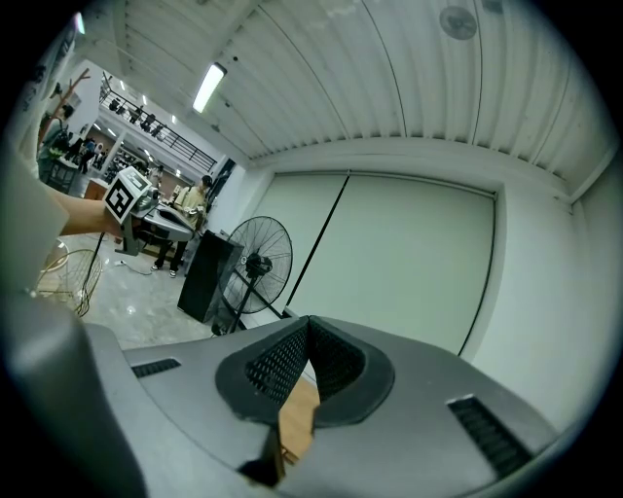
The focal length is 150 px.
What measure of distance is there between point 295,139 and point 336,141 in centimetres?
72.9

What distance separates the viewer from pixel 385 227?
54.41 inches

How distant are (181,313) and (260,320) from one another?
975 mm

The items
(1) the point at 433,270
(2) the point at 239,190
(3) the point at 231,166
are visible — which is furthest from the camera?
(3) the point at 231,166

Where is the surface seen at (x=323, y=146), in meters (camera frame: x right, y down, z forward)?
(0.162, -1.457, 1.878)

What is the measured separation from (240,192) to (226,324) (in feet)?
8.941

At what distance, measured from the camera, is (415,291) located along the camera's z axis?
1.076 m

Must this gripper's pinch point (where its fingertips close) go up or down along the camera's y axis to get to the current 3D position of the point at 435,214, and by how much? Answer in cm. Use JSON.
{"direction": "up", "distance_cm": 36.6}

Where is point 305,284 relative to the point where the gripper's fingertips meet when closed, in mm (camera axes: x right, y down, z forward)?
(-77, 377, 1556)

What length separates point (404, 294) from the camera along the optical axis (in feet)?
3.661

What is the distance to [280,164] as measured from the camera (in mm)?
2443

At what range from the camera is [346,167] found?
5.950ft

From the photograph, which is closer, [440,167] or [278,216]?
[440,167]

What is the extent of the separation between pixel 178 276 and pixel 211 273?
1238mm

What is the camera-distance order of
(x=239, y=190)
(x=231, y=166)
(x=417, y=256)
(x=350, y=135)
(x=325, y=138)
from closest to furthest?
(x=417, y=256) < (x=350, y=135) < (x=325, y=138) < (x=239, y=190) < (x=231, y=166)

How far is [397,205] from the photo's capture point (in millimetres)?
1374

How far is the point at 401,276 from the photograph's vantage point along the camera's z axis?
3.850ft

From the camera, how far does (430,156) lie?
3.516 ft

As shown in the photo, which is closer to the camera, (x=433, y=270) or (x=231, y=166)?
(x=433, y=270)

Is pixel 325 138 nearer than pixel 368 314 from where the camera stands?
No

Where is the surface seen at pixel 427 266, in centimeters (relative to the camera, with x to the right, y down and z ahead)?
(99.6, 16.3, 107.7)

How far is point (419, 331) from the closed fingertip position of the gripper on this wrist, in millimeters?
1379

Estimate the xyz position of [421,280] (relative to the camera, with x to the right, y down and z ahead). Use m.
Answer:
(0.934, 0.285, 1.072)

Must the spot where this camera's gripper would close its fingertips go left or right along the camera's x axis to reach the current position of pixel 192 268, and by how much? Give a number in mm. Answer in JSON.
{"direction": "left", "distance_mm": 1354}

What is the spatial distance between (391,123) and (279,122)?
1536 mm

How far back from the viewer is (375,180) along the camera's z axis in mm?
1601

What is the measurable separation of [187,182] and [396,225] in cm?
850.8
